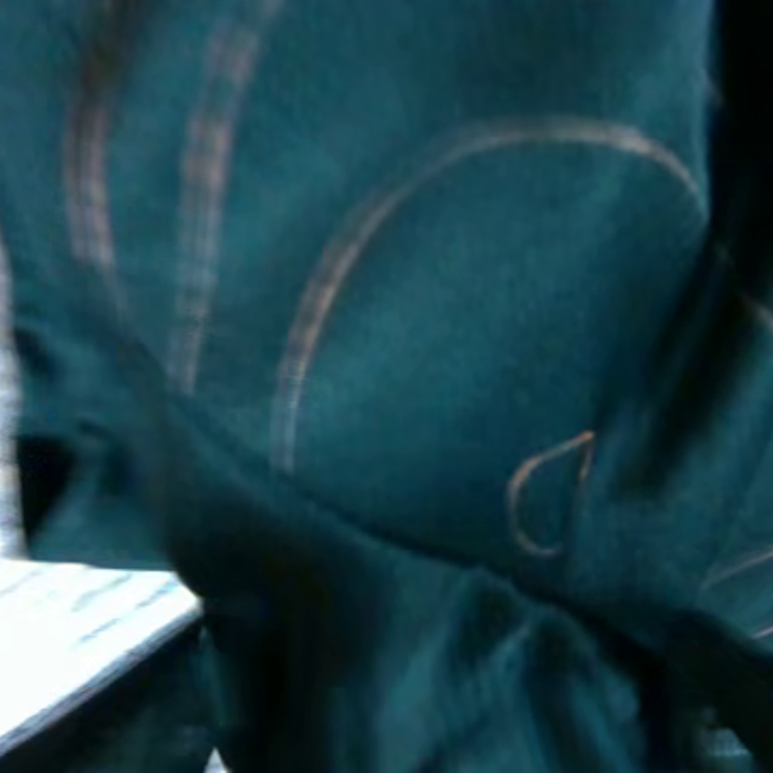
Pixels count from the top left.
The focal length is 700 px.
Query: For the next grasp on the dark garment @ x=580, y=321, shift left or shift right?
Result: Right, as far as I can tell.
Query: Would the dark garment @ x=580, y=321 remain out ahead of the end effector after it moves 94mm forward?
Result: No.
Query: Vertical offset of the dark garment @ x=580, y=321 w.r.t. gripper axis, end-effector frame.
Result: A correction of 29mm up.
